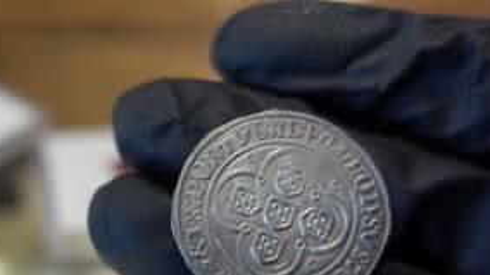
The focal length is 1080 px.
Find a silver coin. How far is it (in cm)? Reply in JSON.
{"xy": [280, 213], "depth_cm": 15.6}
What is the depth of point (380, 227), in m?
0.15
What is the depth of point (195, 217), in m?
0.16
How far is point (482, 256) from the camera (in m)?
0.16
